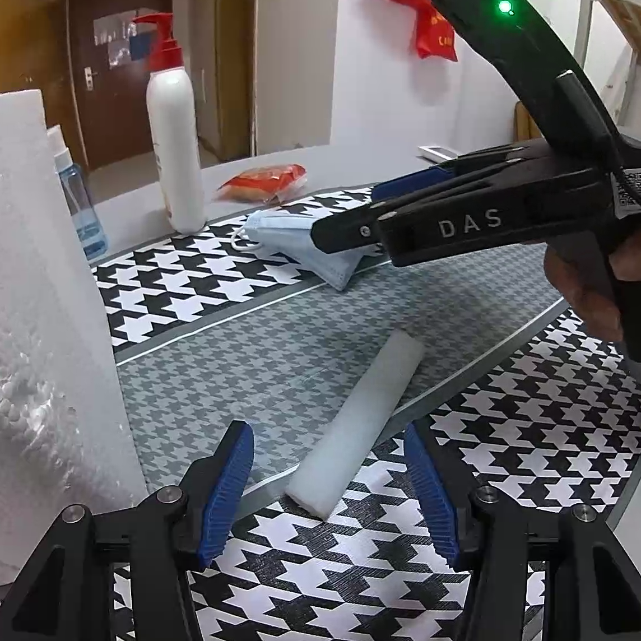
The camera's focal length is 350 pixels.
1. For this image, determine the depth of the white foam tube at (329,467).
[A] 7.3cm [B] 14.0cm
B
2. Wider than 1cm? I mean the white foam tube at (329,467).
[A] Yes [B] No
A
